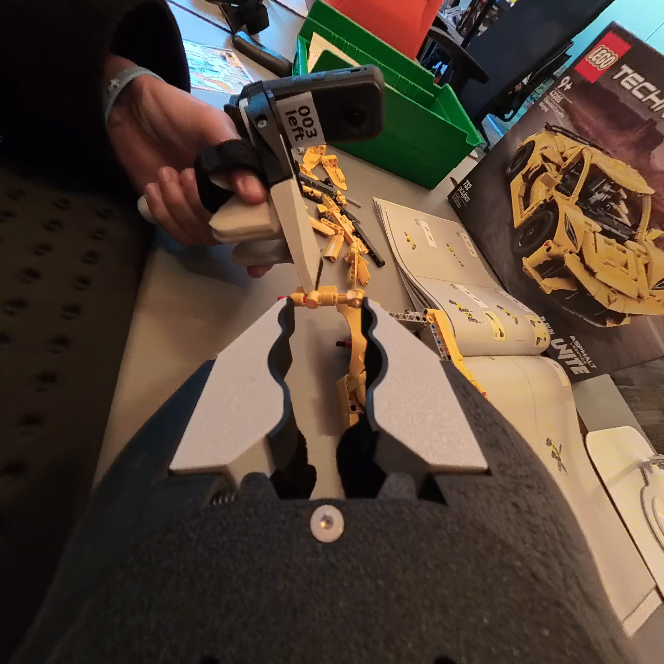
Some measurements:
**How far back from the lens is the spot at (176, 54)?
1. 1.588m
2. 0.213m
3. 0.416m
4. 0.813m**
2

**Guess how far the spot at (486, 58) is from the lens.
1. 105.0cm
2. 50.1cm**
1

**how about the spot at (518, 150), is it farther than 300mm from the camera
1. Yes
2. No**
1

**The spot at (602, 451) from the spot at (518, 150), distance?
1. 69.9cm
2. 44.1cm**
2

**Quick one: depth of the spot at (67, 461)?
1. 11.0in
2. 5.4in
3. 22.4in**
2

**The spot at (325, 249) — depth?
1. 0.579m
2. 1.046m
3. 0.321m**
3

